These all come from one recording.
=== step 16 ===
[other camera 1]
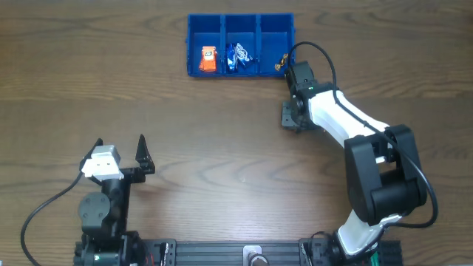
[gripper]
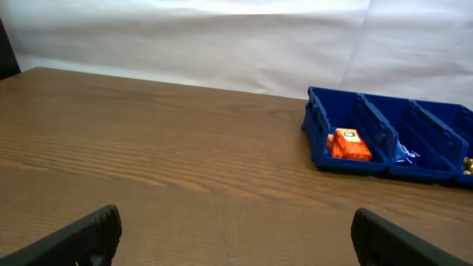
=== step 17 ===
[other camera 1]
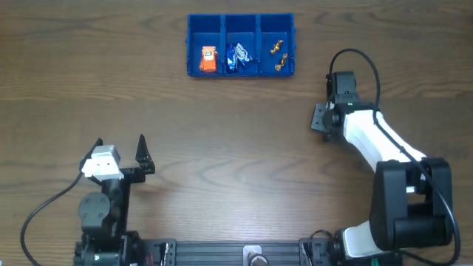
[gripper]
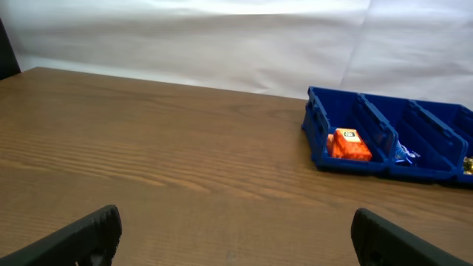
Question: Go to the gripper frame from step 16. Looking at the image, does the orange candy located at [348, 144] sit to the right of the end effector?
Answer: yes

